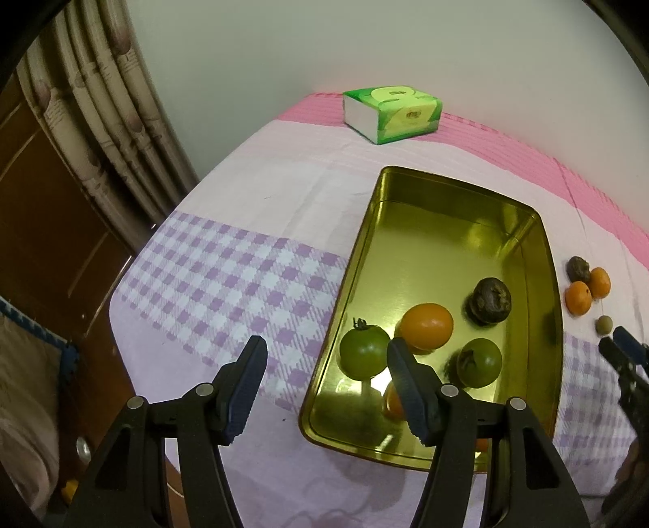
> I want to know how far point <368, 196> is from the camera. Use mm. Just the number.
263
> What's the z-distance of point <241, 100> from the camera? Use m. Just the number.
0.546
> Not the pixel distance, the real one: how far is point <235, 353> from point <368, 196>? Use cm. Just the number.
20.7
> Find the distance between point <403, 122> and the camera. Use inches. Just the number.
11.8
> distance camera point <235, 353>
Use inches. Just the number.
7.4
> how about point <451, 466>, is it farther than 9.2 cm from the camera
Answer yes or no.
no
